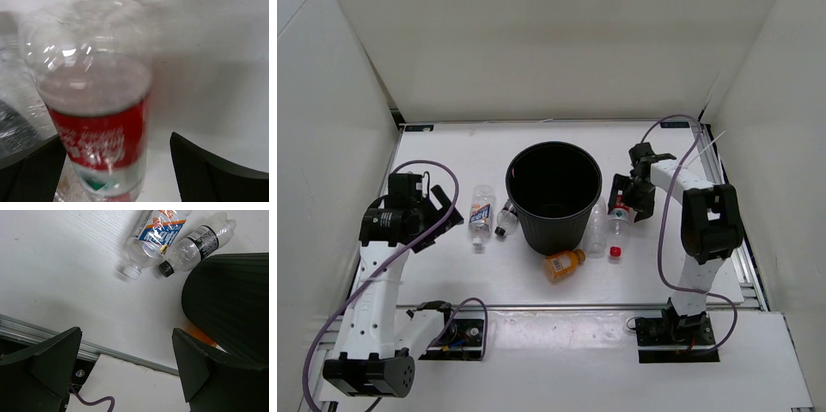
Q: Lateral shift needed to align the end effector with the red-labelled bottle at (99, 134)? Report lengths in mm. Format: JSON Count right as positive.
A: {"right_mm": -7}
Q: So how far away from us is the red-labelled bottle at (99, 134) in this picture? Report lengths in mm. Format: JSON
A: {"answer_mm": 95}
